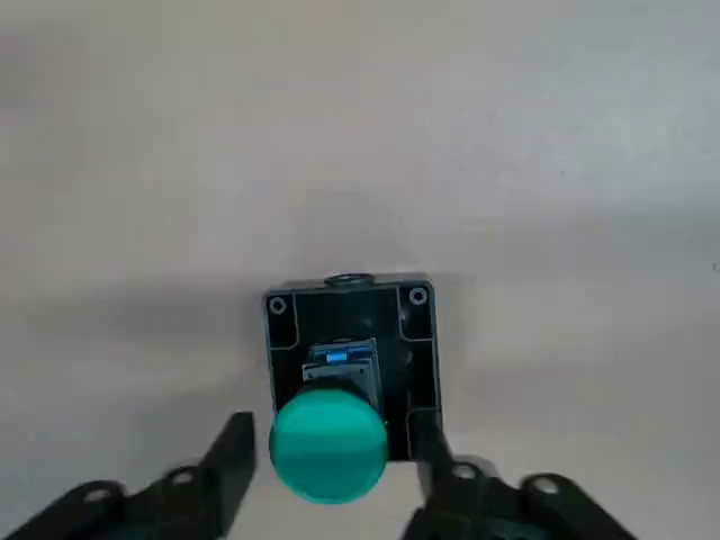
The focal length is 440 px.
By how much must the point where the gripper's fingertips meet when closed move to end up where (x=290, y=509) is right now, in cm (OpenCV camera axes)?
(-2.8, 6.9, 6.9)

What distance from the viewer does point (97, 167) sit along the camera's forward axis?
0.21 metres

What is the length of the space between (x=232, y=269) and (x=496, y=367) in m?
0.14

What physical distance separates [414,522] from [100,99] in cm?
22.8

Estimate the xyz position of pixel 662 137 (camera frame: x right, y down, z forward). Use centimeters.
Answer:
(13.4, -6.0, 19.2)

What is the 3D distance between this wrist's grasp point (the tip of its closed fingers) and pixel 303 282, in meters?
0.08

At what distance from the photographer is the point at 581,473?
21.1 cm

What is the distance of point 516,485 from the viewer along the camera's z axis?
8.42 inches

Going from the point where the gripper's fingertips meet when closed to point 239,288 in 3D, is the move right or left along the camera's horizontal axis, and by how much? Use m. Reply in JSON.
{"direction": "left", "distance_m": 0.052}

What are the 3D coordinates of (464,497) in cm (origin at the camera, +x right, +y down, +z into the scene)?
(2.2, 4.9, 9.3)

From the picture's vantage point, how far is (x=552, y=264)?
0.661 feet

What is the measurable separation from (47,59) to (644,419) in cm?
33.5

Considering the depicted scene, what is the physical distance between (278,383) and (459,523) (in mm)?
120

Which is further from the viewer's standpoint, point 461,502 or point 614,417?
point 614,417

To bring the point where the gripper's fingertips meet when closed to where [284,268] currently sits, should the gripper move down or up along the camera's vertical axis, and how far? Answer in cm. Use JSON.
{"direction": "up", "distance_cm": 5.6}

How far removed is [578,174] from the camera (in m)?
0.20

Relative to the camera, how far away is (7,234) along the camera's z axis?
0.723 ft

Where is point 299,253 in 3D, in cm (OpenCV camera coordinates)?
(-3.0, -0.9, 21.0)

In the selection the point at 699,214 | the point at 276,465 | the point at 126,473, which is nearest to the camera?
the point at 276,465

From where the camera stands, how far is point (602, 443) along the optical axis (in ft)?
0.68

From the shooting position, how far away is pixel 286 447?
13.4 centimetres

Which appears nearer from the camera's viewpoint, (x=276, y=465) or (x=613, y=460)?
(x=276, y=465)

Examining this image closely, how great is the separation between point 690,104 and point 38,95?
0.994 ft

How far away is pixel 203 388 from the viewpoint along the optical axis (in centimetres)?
22.1

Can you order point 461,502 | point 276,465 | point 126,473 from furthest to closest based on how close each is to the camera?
point 126,473 → point 276,465 → point 461,502

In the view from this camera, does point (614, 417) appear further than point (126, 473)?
No

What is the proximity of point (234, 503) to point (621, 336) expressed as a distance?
0.592 feet
